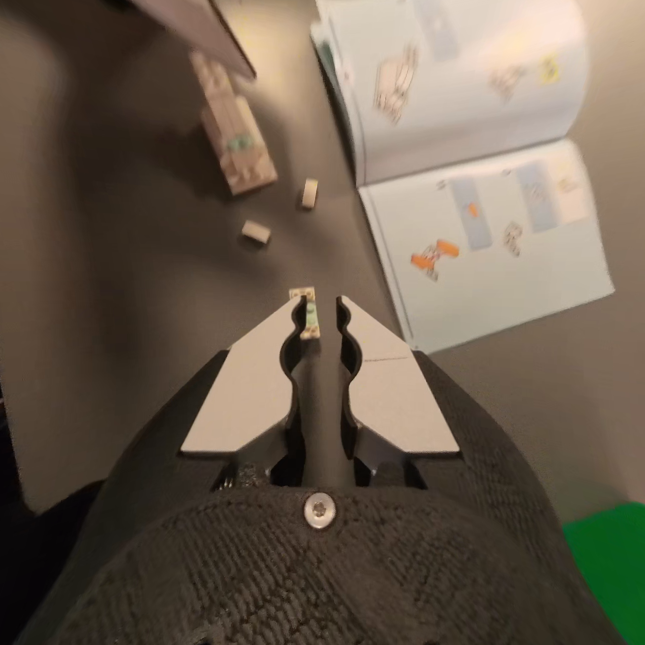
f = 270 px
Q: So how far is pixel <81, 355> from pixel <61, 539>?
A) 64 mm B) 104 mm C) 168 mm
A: B)
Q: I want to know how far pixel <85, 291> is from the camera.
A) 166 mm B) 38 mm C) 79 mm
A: A)
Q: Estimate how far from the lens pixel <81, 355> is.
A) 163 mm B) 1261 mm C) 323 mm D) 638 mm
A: A)
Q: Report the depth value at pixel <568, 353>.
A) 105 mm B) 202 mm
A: B)
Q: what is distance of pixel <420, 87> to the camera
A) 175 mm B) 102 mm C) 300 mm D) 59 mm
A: A)
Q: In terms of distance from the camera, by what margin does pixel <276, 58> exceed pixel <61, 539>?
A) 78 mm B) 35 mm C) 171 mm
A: B)
